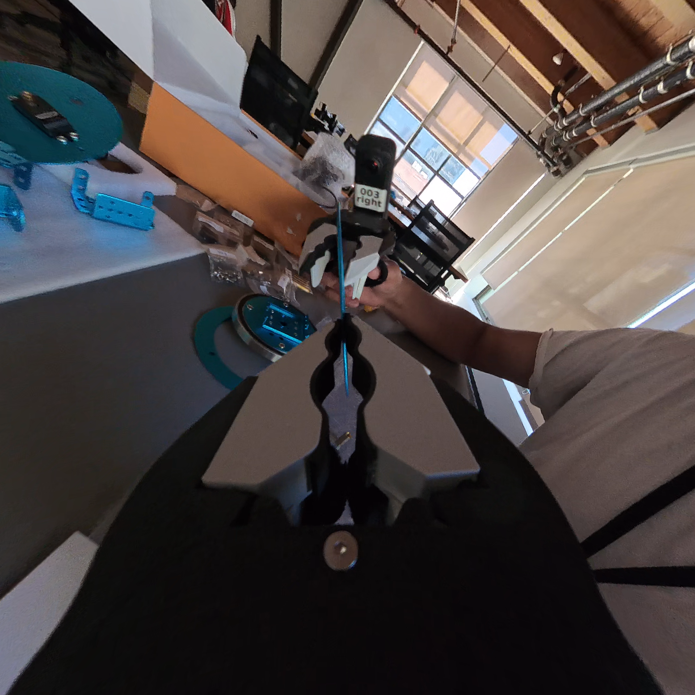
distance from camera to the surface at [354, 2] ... 466.5 centimetres
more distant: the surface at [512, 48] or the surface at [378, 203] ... the surface at [512, 48]
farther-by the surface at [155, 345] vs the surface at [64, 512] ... 8.3 centimetres
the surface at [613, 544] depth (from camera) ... 29.8 centimetres
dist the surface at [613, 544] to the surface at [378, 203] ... 45.0 centimetres
